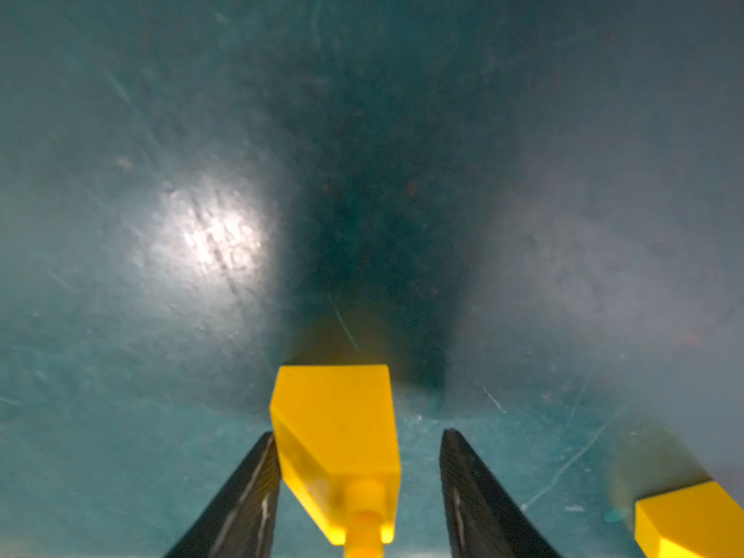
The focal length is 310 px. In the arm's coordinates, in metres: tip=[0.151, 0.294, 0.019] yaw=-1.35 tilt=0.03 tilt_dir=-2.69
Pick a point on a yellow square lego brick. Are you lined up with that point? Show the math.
Yellow square lego brick: pixel (337, 435)
Spot straight below the gripper: (354, 453)
Gap right in the picture ≈ -0.004 m
Gap up in the picture ≈ 0.022 m
Picture right, in the arm's axes = (cos(yaw), sin(yaw)) = (cos(-1.35), sin(-1.35)) = (0.219, -0.976)
Picture up, in the arm's axes = (-sin(yaw), cos(yaw)) = (0.976, 0.219)
Move = gap right × picture right + gap up × picture up = -0.004 × (0.219, -0.976) + 0.022 × (0.976, 0.219) = (0.021, 0.009) m
New position = tip + move = (0.151, 0.294) + (0.021, 0.009) = (0.172, 0.303) m
Distance to move = √(0.021² + 0.009²) = 0.023 m
Lined up (within 0.02 m)? 0.023 ≥ 0.02, so no
